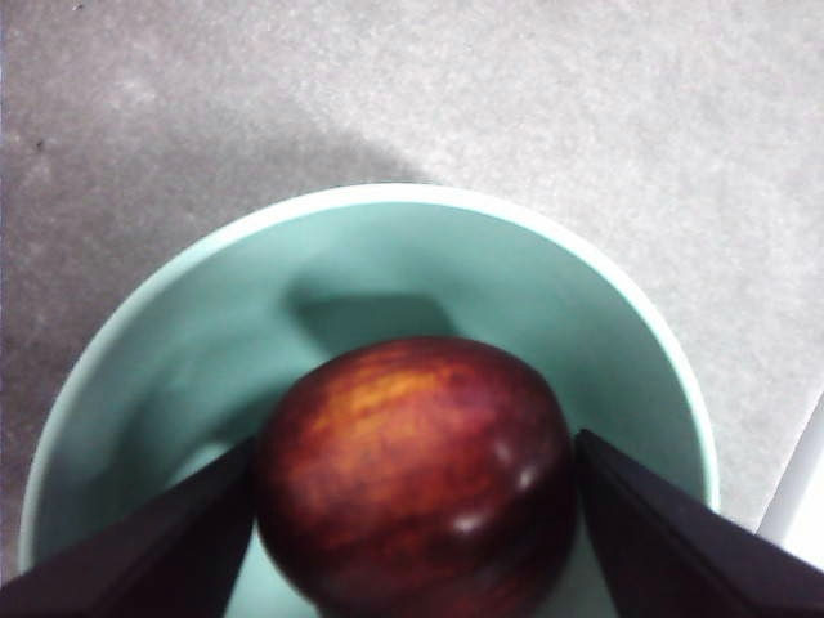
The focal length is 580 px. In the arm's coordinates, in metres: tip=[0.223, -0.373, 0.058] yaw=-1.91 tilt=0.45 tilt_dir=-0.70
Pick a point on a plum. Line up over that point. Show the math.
Plum: pixel (415, 475)
Where the gripper would land: (426, 450)
Gap right in the picture: about -0.007 m
Gap up in the picture: about 0.002 m
Picture right, in the arm's axes = (cos(yaw), sin(yaw)) = (cos(-1.91), sin(-1.91)) = (-0.333, -0.943)
Picture up, in the arm's axes = (-sin(yaw), cos(yaw)) = (0.943, -0.333)
Move = gap right * picture right + gap up * picture up = -0.007 * (-0.333, -0.943) + 0.002 * (0.943, -0.333) = (0.004, 0.006) m
Target = tip + move = (0.223, -0.373) + (0.004, 0.006) = (0.227, -0.367) m
Distance to move = sqrt(0.004^2 + 0.006^2) = 0.007 m
Lined up before moving (within 0.02 m)? 0.007 < 0.02, so yes
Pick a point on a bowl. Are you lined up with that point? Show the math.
Bowl: pixel (388, 207)
Where the gripper would land: (426, 450)
Gap right in the picture: about -0.010 m
Gap up in the picture: about 0.046 m
Picture right, in the arm's axes = (cos(yaw), sin(yaw)) = (cos(-1.91), sin(-1.91)) = (-0.333, -0.943)
Picture up, in the arm's axes = (-sin(yaw), cos(yaw)) = (0.943, -0.333)
Move = gap right * picture right + gap up * picture up = -0.010 * (-0.333, -0.943) + 0.046 * (0.943, -0.333) = (0.047, -0.006) m
Target = tip + move = (0.223, -0.373) + (0.047, -0.006) = (0.270, -0.379) m
Distance to move = sqrt(0.047^2 + (-0.006)^2) = 0.047 m
Lined up (within 0.02 m)? 0.047 >= 0.02, so no
